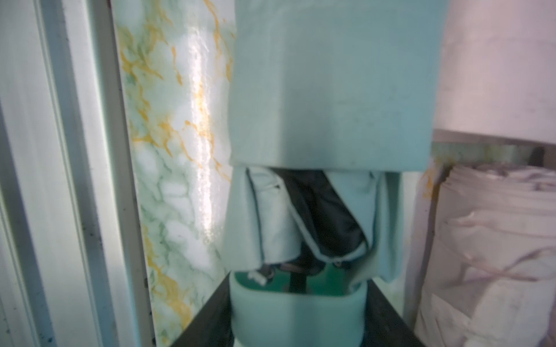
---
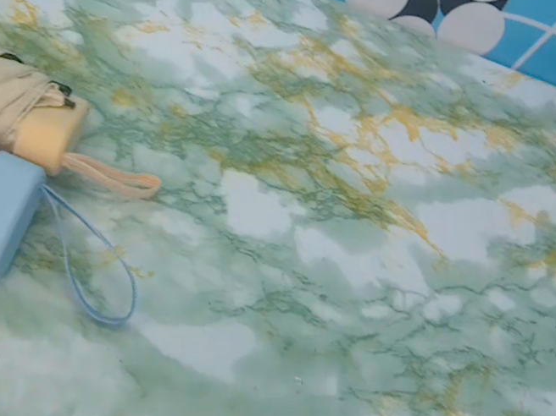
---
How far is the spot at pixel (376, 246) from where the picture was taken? 37cm
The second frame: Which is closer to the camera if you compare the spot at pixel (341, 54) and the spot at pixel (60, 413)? The spot at pixel (60, 413)
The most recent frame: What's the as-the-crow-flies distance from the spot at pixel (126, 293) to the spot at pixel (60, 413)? 6cm
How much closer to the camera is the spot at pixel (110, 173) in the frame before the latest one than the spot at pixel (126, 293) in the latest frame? 19cm
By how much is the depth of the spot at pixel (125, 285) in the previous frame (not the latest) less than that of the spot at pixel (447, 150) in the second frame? 36cm
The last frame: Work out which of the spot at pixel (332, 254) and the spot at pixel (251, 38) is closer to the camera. The spot at pixel (332, 254)
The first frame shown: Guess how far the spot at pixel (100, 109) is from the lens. 8cm
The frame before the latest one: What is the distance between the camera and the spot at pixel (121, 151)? 9cm
